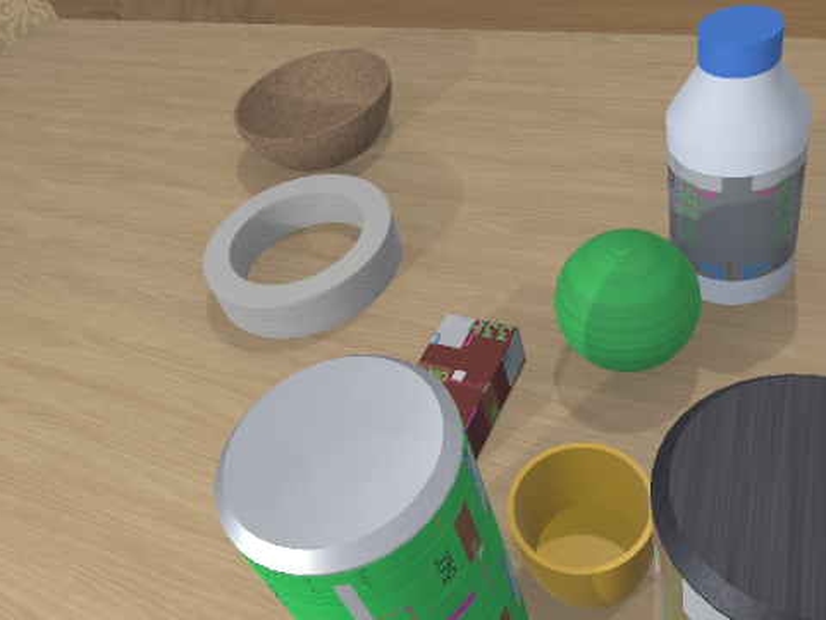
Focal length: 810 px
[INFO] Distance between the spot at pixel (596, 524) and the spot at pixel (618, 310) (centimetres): 8.1
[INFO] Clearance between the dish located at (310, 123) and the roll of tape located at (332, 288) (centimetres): 2.5
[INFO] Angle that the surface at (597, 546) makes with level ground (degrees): 0
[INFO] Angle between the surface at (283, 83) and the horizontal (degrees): 75
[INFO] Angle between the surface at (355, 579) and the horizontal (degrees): 90
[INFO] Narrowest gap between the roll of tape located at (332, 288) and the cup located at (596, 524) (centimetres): 15.3
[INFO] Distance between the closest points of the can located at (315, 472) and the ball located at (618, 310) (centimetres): 8.7
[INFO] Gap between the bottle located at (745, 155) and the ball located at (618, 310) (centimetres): 1.2
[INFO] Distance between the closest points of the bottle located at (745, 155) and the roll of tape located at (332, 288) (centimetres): 14.0
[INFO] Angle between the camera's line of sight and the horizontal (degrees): 43
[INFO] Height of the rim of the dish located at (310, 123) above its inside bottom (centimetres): 3.2
